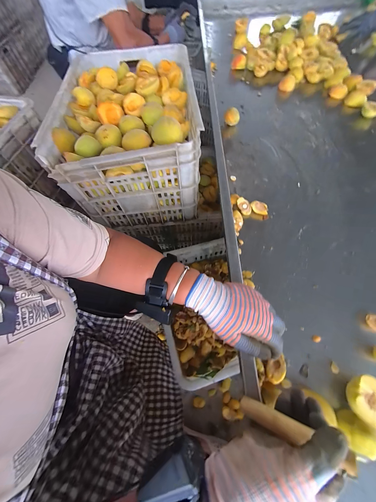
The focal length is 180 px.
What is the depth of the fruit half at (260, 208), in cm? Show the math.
Opposite edges: (251, 208), (268, 208)
Actual span ≈ 4.2 cm
Span in the image = 268 - 251 = 17 px
Depth = focal length * actual span / span in the image = 180 * 4.2 / 17 = 44.5 cm
